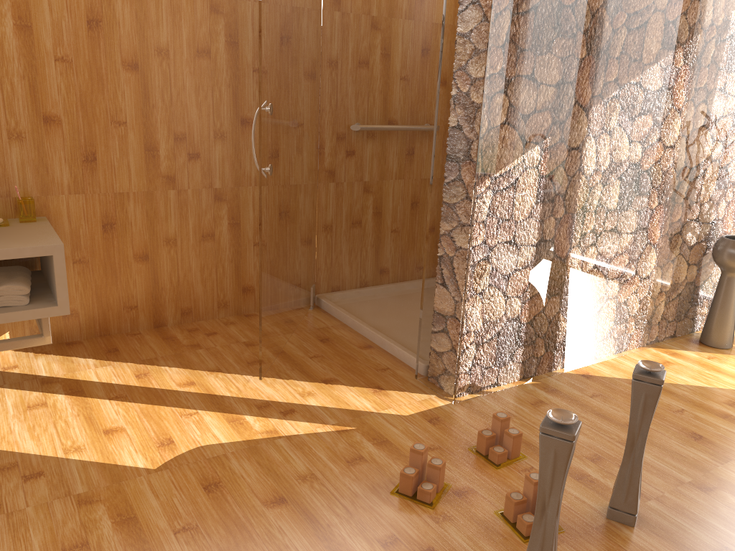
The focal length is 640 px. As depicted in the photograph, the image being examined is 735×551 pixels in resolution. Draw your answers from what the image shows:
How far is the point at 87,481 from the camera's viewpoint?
1879 millimetres

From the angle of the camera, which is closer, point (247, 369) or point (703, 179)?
point (247, 369)

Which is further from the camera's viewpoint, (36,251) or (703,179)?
(703,179)

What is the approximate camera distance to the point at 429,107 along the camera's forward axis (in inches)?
139

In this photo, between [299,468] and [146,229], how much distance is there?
56.8 inches

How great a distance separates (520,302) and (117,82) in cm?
188

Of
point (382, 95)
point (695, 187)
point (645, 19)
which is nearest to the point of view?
point (645, 19)

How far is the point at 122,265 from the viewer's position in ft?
9.42

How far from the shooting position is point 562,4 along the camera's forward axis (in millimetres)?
2194

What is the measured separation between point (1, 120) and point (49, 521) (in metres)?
1.58

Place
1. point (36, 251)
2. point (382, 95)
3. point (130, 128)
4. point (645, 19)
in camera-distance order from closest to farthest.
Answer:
point (36, 251), point (645, 19), point (130, 128), point (382, 95)

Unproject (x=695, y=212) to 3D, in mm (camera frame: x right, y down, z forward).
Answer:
(1534, -297, 2980)

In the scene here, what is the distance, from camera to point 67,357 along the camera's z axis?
2.68 m

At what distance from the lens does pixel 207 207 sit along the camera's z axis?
3.01 m

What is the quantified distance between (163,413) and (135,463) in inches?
12.3

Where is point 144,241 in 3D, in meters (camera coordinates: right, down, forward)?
(-1.01, -0.16, 2.89)

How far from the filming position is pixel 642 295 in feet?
9.64

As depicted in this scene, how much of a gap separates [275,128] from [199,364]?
1.04 metres

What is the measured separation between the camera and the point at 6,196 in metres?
2.55

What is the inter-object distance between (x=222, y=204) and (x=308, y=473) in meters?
1.52

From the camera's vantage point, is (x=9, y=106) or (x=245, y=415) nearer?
(x=245, y=415)

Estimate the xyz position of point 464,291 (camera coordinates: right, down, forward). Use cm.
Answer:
(35, 6, 232)

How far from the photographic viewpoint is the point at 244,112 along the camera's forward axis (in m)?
2.98
